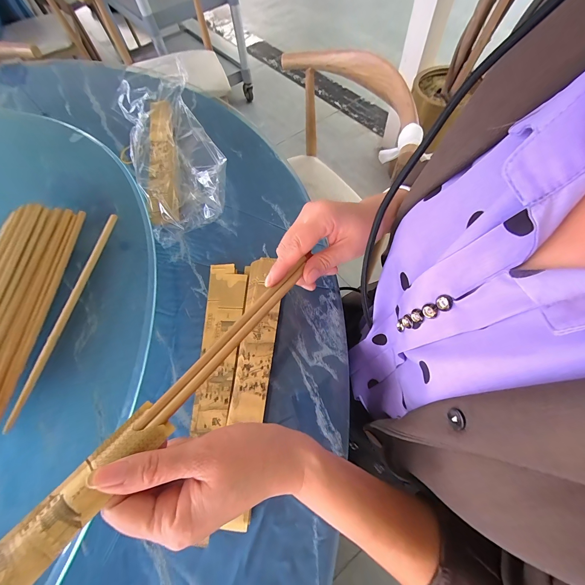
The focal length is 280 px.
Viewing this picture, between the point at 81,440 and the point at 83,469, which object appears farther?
the point at 81,440

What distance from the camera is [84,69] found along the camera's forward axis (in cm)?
60.9

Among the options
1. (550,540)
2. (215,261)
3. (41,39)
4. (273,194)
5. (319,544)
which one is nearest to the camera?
(550,540)

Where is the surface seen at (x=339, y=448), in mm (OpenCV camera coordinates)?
(46, 151, 271)

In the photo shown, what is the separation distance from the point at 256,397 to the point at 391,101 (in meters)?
0.693

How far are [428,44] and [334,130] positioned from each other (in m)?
0.589

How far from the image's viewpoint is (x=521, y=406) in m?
0.139

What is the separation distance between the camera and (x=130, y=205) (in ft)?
1.330

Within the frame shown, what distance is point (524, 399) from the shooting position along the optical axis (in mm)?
139

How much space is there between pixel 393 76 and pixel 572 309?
2.186ft

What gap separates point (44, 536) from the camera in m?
0.147

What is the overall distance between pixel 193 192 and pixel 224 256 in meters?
0.126

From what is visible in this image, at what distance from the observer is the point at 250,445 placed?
18.0cm

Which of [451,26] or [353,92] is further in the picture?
[353,92]

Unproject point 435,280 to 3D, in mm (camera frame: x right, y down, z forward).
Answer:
(106, -9, 207)

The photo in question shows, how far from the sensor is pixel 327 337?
0.320 metres

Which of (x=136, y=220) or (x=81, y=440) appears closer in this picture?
(x=81, y=440)

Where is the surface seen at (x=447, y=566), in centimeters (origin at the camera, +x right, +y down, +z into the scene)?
(10.9, 19.2, 19.6)

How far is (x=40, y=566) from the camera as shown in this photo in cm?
14.3

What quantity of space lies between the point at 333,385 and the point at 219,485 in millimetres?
161

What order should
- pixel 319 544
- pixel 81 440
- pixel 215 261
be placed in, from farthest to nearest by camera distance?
pixel 215 261
pixel 81 440
pixel 319 544

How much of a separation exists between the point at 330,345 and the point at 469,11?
62.29 inches

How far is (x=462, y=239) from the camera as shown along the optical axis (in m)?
0.186
